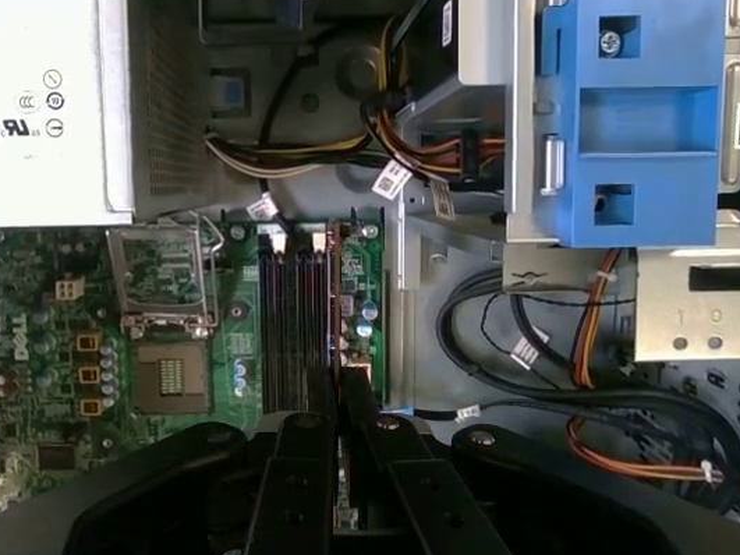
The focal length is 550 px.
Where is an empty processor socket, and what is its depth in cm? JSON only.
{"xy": [165, 367], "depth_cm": 30.5}
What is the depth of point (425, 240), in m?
0.312
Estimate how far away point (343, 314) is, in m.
0.296
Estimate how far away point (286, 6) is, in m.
0.155
